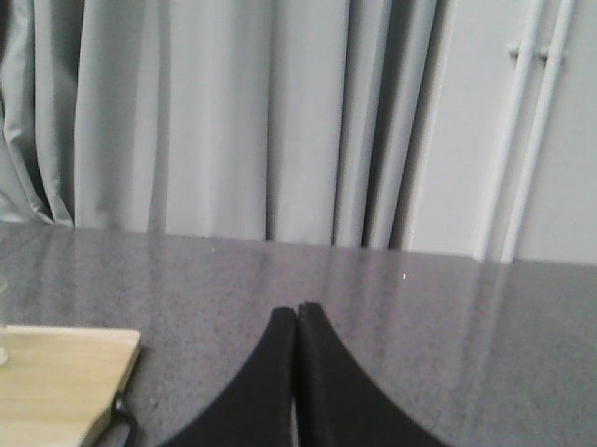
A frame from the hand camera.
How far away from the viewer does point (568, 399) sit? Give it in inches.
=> 15.8 inches
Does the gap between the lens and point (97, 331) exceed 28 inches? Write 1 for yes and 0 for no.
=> 0
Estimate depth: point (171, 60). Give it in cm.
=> 69.7 centimetres
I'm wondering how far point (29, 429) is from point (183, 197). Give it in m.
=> 0.493 metres
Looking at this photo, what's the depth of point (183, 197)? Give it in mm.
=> 742 millimetres
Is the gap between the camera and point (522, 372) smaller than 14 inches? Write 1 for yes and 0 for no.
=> 0
